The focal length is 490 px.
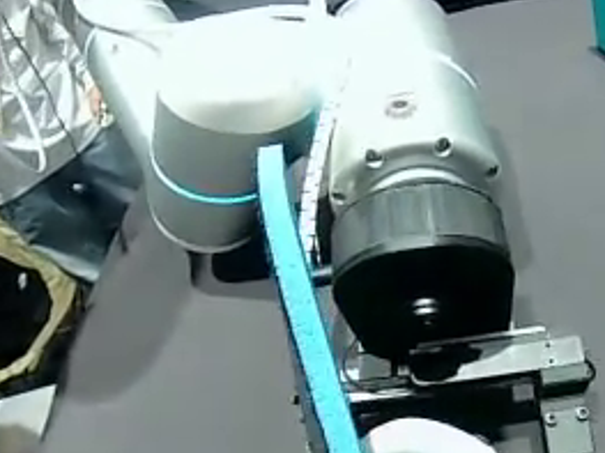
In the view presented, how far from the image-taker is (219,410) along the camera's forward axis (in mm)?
305

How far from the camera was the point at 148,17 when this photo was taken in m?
0.408

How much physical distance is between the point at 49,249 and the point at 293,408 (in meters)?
1.089

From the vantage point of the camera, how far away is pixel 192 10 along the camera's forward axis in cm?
225.9

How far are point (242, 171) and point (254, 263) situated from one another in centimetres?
12.3

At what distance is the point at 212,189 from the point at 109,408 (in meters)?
0.196

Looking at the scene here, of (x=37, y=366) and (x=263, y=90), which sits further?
(x=37, y=366)

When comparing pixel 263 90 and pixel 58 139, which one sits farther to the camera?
pixel 58 139

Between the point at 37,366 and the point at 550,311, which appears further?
the point at 37,366

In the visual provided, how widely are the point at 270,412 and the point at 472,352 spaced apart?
5.94 inches

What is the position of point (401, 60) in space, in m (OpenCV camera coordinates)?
(0.054, -0.098, 0.268)

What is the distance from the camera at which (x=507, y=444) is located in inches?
8.32

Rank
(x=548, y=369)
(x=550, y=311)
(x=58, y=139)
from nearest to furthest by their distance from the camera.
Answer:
(x=548, y=369)
(x=550, y=311)
(x=58, y=139)

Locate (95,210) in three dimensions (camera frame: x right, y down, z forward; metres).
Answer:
(-0.509, -0.058, 1.133)

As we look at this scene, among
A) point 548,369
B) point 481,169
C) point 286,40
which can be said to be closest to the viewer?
point 548,369

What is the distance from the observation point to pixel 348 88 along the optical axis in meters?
0.276

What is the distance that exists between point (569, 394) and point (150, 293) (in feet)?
1.232

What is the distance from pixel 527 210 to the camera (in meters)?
0.331

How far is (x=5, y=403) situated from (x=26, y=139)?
0.572 meters

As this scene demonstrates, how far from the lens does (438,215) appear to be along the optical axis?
155mm

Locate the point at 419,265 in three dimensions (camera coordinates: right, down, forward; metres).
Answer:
(0.038, 0.012, 0.155)

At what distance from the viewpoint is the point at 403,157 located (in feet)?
0.769

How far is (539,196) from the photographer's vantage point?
1.106 feet
